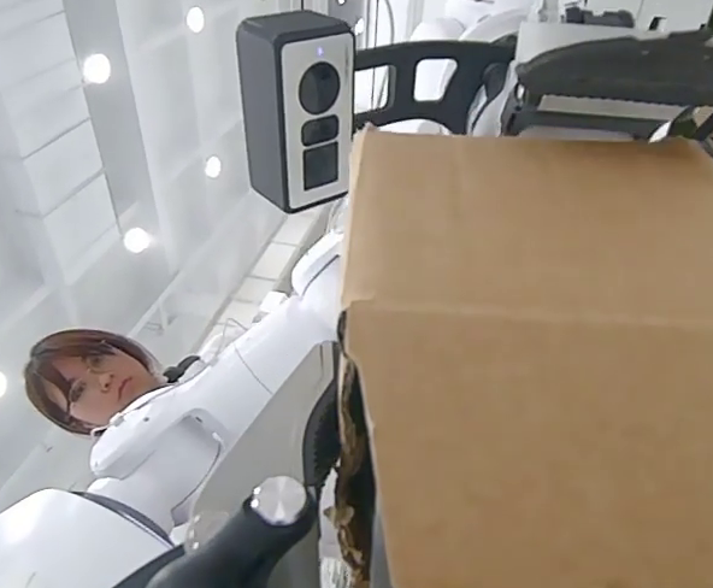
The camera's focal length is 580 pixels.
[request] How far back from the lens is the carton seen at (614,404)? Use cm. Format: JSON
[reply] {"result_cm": 7.4}
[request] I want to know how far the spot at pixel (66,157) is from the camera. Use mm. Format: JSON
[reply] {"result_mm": 4360}
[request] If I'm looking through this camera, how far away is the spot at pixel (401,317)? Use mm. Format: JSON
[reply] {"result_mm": 83}
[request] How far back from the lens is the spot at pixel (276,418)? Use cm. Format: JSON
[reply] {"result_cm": 10.5}
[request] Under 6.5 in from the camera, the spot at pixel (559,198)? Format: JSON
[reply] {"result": true}
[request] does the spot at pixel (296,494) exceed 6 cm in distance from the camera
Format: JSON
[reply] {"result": true}
